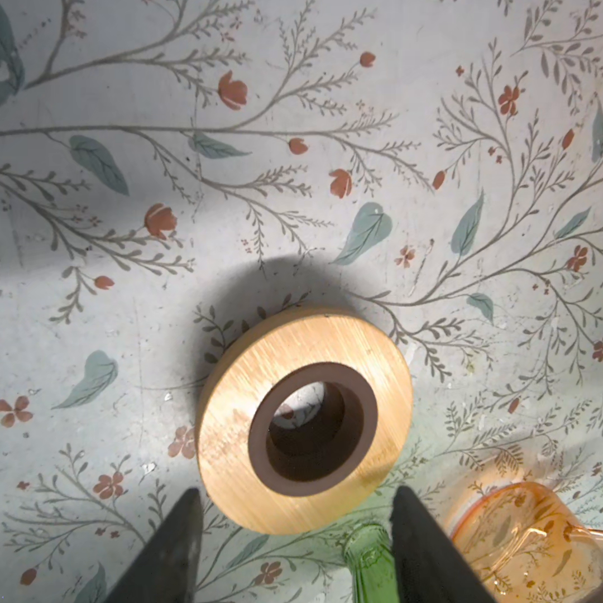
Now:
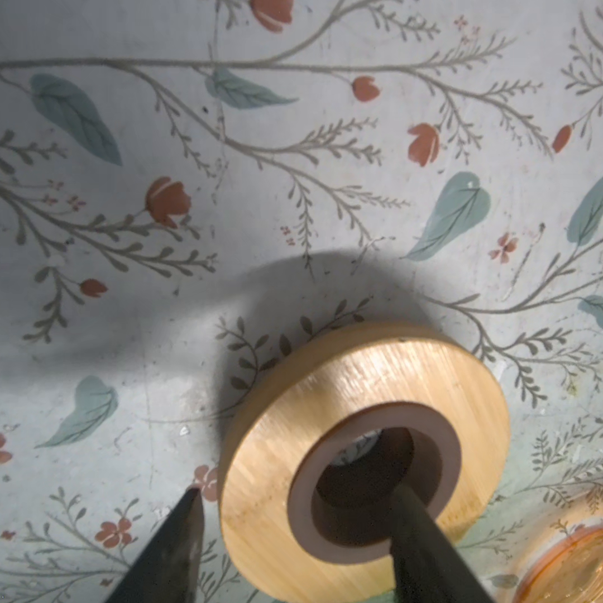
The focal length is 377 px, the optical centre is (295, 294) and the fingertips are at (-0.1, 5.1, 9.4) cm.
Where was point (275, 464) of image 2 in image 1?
[237, 411]
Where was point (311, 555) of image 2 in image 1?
[267, 488]
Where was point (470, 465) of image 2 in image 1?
[385, 415]
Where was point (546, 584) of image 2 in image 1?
[468, 540]
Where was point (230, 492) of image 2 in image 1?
[205, 432]
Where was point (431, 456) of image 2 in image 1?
[356, 408]
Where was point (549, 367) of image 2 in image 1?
[450, 349]
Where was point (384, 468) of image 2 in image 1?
[323, 425]
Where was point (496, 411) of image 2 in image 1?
[401, 373]
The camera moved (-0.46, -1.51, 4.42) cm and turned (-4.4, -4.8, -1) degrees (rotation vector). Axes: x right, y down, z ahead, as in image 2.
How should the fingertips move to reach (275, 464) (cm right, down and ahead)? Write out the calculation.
Same point in image 1: (237, 411)
Lens distortion: small
With the camera's turn undone = (237, 411) rotated by (4.4, 4.8, 1) degrees = (268, 378)
Parallax in y = 378 − 464 = -86 px
Pixels from centre = 378 − 294 = 84 px
Depth = (focal length × move down − pixels from centre × move ahead) ÷ parallax = (377 × (-1.51) − 84 × 4.42) ÷ (-86) = (-569.27 − 371.28) ÷ (-86) = -940.55 ÷ (-86) = 10.9 cm
Right of the camera ≈ -0.6 cm
Down from the camera ≈ 4.6 cm
Offset = (right, down, depth) − fingertips = (-0.6, 4.6, 10.9) − (-0.1, 5.1, 9.4) = (-0.5, -0.5, 1.5) cm
Between the fingers? no
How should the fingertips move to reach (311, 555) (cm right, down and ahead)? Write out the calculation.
Same point in image 1: (267, 488)
Lens distortion: small
With the camera's turn undone = (267, 488) rotated by (4.4, 4.8, 1) degrees = (296, 452)
Parallax in y = 452 − 555 = -103 px
Pixels from centre = 452 − 294 = 158 px
Depth = (focal length × move down − pixels from centre × move ahead) ÷ parallax = (377 × (-1.51) − 158 × 4.42) ÷ (-103) = (-569.27 − 698.36) ÷ (-103) = -1267.63 ÷ (-103) = 12.3 cm
Right of the camera ≈ 0.5 cm
Down from the camera ≈ 8.0 cm
Offset = (right, down, depth) − fingertips = (0.5, 8.0, 12.3) − (-0.1, 5.1, 9.4) = (0.6, 2.9, 2.9) cm
Between the fingers? no
